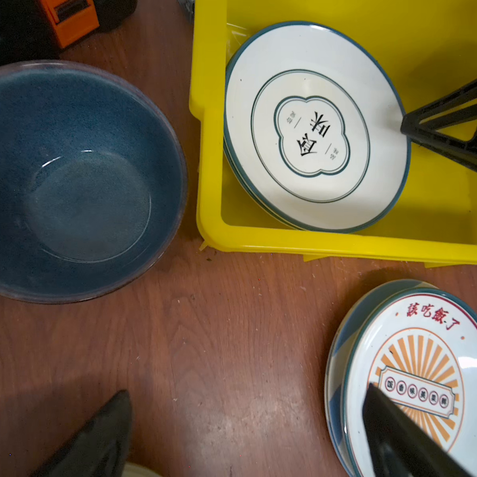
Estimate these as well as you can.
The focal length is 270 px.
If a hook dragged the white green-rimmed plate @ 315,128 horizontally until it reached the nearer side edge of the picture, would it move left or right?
Right

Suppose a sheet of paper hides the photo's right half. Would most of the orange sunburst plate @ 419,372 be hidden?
Yes

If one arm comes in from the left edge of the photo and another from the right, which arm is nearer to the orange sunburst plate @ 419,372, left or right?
Right

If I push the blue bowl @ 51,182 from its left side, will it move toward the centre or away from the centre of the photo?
Toward the centre

